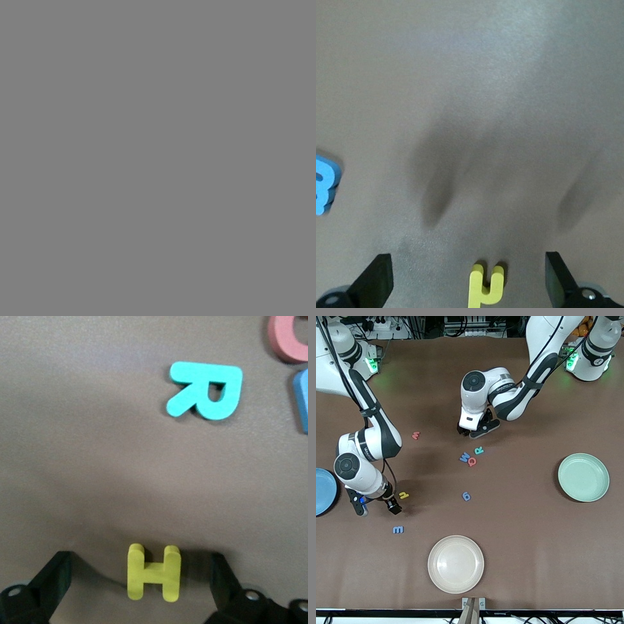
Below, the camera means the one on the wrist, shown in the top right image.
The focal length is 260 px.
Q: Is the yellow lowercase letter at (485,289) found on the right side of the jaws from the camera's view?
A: yes
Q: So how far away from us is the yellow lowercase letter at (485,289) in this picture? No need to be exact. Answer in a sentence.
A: The scene depth at the yellow lowercase letter at (485,289) is 7 inches.
